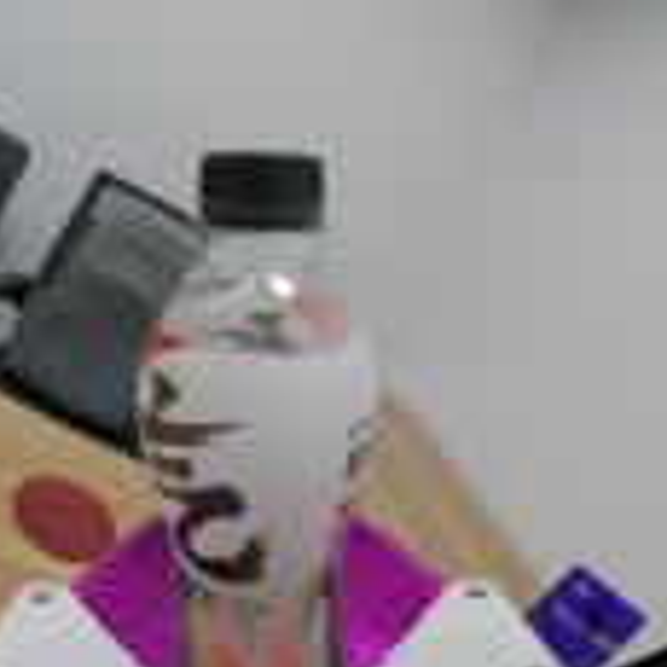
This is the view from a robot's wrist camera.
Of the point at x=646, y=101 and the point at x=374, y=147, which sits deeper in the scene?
the point at x=374, y=147
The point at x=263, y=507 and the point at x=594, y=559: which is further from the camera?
the point at x=594, y=559
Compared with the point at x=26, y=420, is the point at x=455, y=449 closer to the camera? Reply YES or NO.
NO
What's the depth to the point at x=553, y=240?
50.4 inches
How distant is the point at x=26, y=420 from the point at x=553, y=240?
50.8 inches
